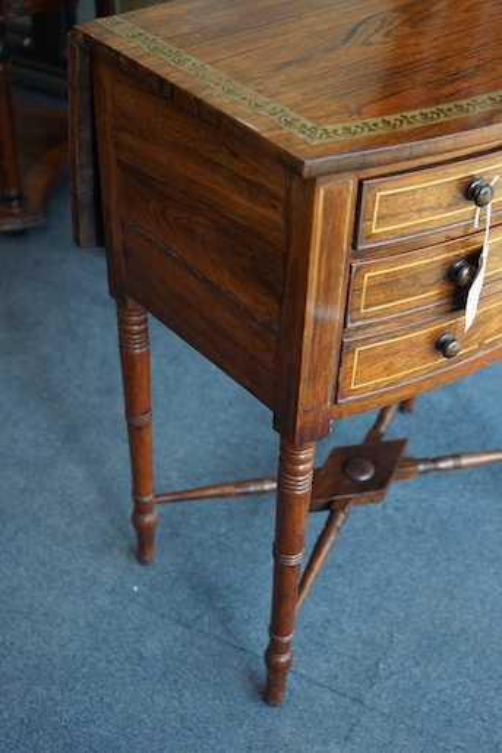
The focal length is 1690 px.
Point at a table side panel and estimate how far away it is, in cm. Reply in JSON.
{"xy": [195, 227], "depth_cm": 200.8}
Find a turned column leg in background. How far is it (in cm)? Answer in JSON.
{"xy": [138, 422], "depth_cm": 238.0}
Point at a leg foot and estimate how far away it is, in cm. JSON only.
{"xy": [289, 561], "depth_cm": 214.4}
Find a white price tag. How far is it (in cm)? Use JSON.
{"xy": [480, 268], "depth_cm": 193.5}
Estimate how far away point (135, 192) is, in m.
2.094
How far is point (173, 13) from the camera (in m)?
2.085
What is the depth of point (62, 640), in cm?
239.6
